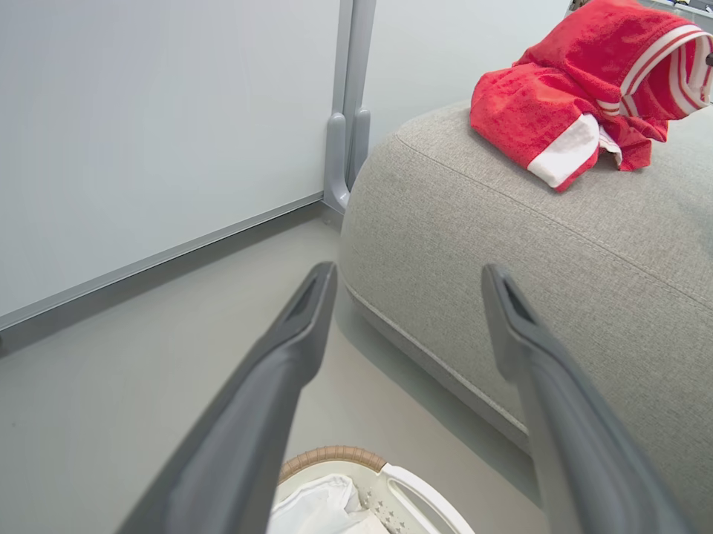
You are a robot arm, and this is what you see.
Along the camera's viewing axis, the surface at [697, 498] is 26.5 centimeters out.
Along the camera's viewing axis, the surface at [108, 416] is 46.0 centimeters out.
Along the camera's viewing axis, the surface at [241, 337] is 56.1 centimeters out.
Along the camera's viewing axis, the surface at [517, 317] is 8.0 centimeters out.
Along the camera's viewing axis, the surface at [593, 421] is 5.7 centimeters out.
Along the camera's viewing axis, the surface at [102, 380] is 49.0 centimeters out.
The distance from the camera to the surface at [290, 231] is 76.0 centimeters.
